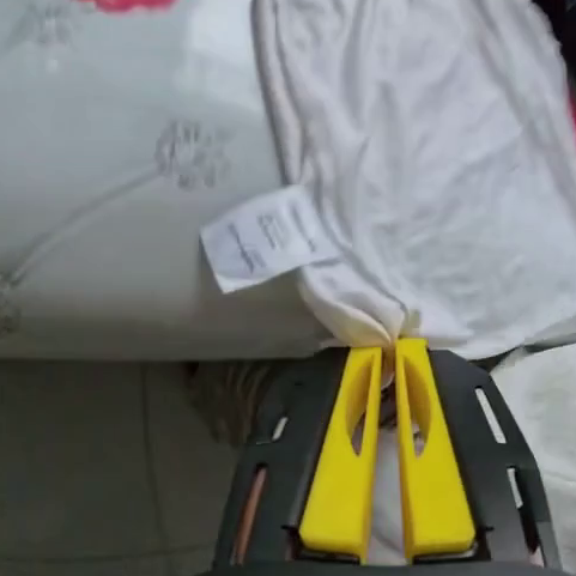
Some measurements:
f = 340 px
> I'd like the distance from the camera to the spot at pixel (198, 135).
approximately 7.6 inches
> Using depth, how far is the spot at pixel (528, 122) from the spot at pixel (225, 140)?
approximately 16.8 inches
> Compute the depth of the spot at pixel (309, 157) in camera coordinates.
approximately 8.3 inches
